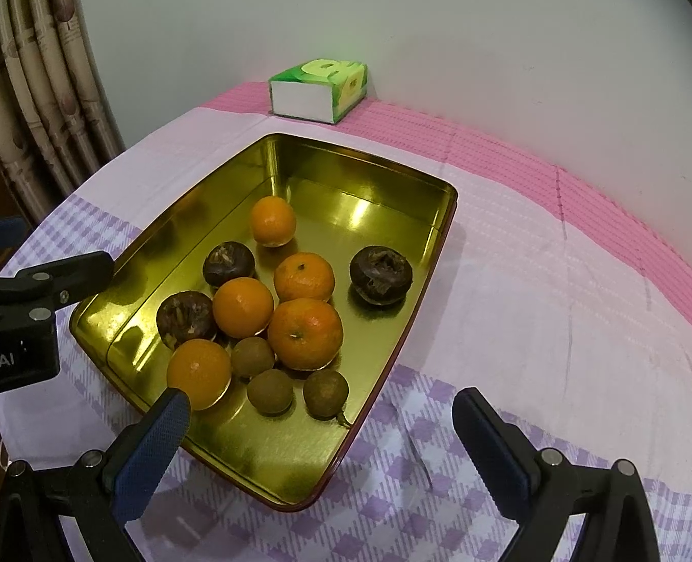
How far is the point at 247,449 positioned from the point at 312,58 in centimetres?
54.2

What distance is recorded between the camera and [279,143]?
262 millimetres

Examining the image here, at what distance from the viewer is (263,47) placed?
435 millimetres

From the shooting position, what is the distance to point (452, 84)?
1.226ft

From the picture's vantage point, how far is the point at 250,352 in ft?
0.538

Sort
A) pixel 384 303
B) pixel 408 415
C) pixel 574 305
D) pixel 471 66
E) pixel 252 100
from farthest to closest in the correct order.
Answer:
pixel 252 100 → pixel 471 66 → pixel 574 305 → pixel 384 303 → pixel 408 415

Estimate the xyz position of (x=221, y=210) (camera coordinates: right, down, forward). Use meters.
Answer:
(-0.104, -0.060, 0.246)

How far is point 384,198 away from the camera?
26.3 centimetres

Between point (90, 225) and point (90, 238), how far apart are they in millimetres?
24

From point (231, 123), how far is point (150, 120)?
0.578 metres

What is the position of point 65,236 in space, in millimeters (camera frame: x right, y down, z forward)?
(-305, -55, 240)

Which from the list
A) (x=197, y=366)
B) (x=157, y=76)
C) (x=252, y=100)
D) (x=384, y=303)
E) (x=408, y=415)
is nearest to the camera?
(x=197, y=366)

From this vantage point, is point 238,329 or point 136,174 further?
point 136,174

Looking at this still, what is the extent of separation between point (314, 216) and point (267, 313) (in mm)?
111

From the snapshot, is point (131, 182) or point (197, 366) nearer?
point (197, 366)

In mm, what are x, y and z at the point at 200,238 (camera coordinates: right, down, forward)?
(-117, -36, 234)

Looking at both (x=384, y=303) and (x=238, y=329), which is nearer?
(x=238, y=329)

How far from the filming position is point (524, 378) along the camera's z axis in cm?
18.3

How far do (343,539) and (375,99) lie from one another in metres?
0.536

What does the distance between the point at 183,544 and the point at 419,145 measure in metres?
0.436

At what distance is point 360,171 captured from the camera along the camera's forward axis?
0.253 metres

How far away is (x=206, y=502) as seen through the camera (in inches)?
4.98

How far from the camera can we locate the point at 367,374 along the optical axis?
18.1cm
